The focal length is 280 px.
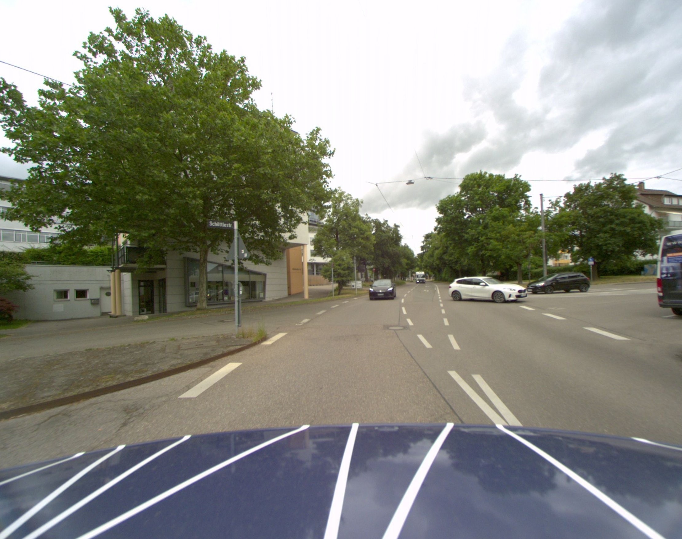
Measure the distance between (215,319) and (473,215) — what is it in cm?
3523

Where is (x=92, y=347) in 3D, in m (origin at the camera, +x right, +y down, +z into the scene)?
(-6.95, 2.22, 8.22)

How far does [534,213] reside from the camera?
28917 mm

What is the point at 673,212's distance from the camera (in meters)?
38.8

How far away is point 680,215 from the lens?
3921 centimetres

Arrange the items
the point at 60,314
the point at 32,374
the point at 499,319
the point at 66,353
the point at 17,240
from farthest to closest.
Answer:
the point at 17,240, the point at 60,314, the point at 499,319, the point at 66,353, the point at 32,374

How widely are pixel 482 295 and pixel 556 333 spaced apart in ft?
24.9

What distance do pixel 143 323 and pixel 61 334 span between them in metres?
2.70

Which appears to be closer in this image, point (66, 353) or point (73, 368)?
point (73, 368)

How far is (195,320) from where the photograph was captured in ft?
44.4

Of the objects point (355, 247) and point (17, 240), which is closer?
point (355, 247)

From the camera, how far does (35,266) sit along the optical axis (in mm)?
20936

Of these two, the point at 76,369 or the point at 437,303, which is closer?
the point at 76,369

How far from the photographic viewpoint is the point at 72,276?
21.7 m

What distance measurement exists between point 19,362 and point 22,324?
14.5 metres

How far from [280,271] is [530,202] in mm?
32161

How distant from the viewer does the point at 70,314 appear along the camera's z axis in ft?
70.3

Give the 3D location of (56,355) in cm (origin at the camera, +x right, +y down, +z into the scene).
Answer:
(-723, 220, 749)

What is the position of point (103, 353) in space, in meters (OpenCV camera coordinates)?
(-5.92, 2.13, 7.28)

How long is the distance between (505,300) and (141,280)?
24.1 metres

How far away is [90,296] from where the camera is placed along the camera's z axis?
22.2 meters

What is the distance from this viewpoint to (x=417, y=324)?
10787mm

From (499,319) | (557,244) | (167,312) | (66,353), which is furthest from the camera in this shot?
(557,244)
